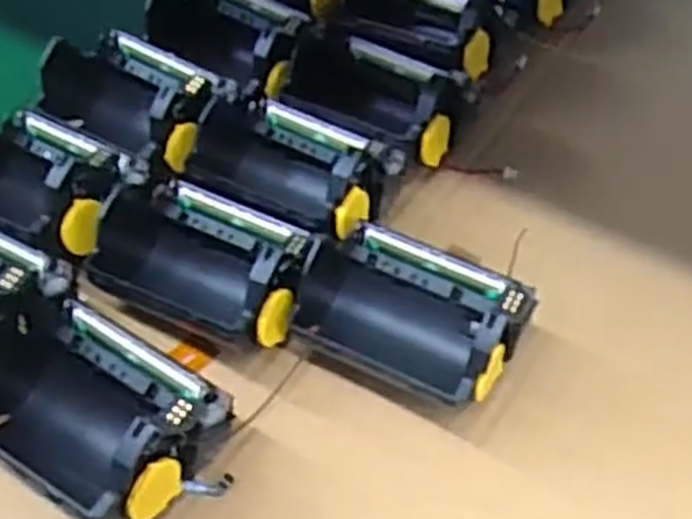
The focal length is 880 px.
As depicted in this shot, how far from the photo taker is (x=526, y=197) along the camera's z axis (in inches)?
14.52

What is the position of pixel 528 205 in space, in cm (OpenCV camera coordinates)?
(7.6, -2.2, 36.6)

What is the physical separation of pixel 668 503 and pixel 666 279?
0.320ft

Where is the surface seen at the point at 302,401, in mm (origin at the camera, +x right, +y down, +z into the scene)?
(-15, 48, 297)

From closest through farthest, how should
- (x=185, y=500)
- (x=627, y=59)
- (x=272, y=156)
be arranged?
(x=185, y=500)
(x=272, y=156)
(x=627, y=59)

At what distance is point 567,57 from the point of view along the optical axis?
422 millimetres

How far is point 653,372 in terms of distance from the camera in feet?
1.031

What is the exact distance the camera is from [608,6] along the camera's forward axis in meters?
0.442

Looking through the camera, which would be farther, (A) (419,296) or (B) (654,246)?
(B) (654,246)

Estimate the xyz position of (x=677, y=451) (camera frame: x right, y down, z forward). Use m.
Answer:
(0.111, 0.064, 0.295)

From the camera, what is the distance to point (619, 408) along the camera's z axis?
0.304 metres

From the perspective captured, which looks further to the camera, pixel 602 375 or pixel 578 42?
pixel 578 42

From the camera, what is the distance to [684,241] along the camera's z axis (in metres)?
0.360

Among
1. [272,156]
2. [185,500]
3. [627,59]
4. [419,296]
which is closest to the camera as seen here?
[185,500]

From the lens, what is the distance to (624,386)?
31.0 centimetres

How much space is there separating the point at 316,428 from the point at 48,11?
14.88 inches

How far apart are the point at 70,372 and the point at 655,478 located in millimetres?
195

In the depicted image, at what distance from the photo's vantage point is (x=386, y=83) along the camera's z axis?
0.383 metres

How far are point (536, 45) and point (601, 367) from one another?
17.7 cm

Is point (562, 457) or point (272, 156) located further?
point (272, 156)

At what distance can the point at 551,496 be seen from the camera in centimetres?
28.0

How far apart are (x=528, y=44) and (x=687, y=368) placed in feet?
0.589

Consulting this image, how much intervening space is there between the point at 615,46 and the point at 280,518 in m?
0.287
